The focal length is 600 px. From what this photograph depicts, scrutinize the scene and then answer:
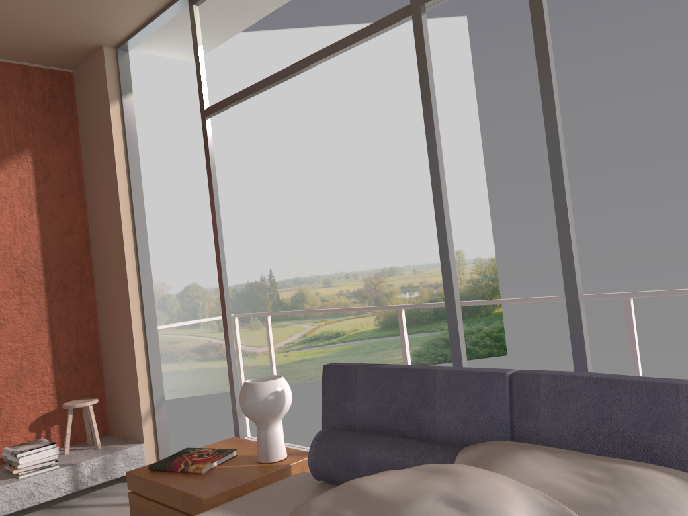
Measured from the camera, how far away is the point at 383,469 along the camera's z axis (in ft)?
6.16

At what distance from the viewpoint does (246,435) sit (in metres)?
4.86

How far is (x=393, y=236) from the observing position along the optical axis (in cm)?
2165

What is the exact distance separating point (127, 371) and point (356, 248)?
56.8ft

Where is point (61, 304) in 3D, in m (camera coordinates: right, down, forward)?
(-2.13, 0.35, 4.50)

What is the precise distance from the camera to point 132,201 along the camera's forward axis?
14.3ft

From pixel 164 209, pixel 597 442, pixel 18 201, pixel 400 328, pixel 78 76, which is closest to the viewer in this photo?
pixel 597 442

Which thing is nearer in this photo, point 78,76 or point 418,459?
point 418,459

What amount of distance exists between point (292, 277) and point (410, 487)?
783 inches

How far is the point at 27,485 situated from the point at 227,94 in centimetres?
1915

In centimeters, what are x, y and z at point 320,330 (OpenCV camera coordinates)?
(-85, 258, 2127)

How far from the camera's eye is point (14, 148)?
172 inches

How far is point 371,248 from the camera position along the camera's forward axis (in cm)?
2155

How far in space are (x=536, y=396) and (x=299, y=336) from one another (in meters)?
19.7

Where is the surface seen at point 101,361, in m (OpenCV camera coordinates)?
(-1.90, 0.81, 4.66)

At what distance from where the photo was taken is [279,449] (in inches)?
98.0

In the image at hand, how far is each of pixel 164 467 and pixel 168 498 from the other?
207mm

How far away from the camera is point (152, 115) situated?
827 inches

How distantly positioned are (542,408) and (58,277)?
3.91 meters

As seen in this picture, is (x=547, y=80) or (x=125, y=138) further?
(x=125, y=138)

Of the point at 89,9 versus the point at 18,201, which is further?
the point at 18,201

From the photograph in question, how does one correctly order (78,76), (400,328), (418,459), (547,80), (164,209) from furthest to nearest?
(164,209)
(78,76)
(400,328)
(547,80)
(418,459)

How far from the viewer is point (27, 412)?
426cm
